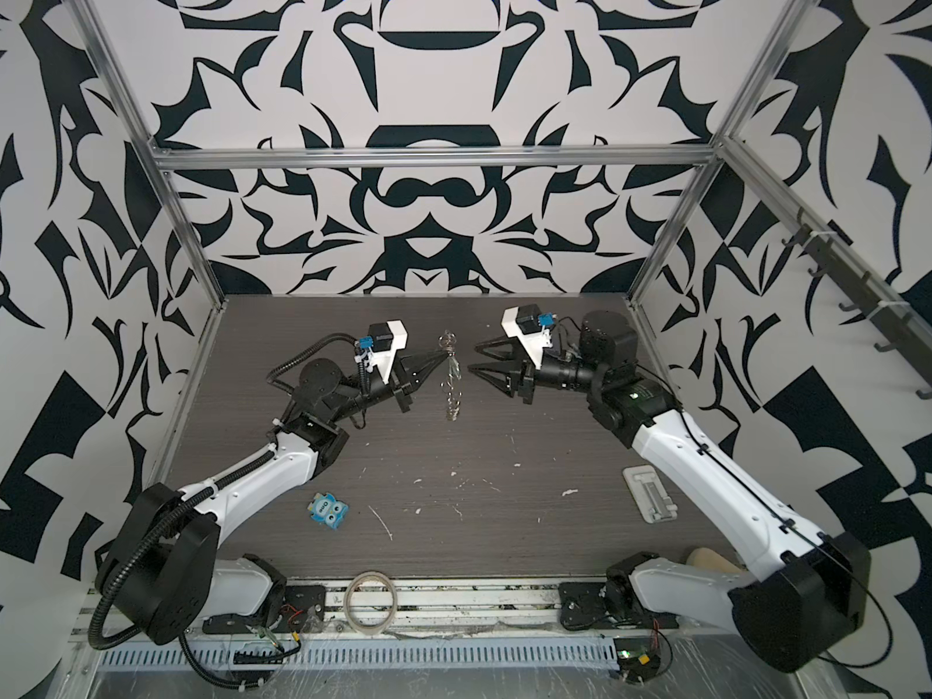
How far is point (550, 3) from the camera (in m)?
0.756
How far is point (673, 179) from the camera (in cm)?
101.2
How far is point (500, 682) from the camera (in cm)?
69.1
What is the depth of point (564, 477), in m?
0.910
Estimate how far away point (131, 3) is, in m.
0.747
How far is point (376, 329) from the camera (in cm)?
60.1
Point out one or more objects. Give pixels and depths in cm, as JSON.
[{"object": "blue owl eraser", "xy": [326, 508], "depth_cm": 85.0}, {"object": "clear tape roll", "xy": [353, 622], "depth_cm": 73.0}, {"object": "white perforated cable duct", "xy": [415, 652], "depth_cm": 72.0}]
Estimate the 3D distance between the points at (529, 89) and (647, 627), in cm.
98.6
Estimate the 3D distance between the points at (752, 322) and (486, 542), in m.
0.670
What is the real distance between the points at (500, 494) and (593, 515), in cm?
18.1
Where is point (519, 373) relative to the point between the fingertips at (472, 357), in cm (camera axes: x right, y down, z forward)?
5.7, 1.9, -7.3
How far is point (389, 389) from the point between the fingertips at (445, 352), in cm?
10.7
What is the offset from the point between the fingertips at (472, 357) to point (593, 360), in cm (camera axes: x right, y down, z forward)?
14.6, -0.1, -10.6
